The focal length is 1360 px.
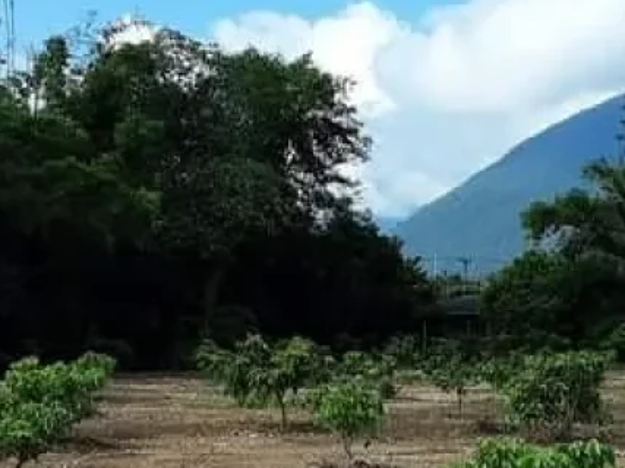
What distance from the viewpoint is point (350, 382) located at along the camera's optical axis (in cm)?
1182

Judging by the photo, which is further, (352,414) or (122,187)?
(122,187)

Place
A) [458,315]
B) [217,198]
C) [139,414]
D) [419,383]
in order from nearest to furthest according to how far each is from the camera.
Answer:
[139,414] → [419,383] → [217,198] → [458,315]

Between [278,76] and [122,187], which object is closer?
[122,187]

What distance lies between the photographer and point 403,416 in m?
15.0

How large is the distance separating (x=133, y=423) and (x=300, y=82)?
17354 millimetres

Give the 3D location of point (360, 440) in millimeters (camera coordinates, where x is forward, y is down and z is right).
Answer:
(12440, 1907, 443)

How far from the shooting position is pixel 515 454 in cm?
572

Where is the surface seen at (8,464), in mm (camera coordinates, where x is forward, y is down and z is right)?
(10668, 1798, -2368)

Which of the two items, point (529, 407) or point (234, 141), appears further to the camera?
point (234, 141)

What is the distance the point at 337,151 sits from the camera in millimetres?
31709

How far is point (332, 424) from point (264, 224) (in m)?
18.2

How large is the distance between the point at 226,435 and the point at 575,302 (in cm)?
2108

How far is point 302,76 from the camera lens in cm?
3076

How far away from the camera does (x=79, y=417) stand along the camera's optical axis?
34.9ft

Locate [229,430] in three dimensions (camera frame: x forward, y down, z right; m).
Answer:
(13.37, 1.94, -0.82)

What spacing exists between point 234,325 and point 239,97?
4.88m

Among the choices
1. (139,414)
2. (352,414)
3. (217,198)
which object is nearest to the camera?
(352,414)

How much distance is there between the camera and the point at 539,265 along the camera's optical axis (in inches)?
1318

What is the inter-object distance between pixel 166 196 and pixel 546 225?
9543 mm

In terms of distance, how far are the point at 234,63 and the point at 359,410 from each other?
20336 millimetres

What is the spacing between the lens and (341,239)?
3233 cm

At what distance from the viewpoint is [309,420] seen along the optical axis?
14.3m
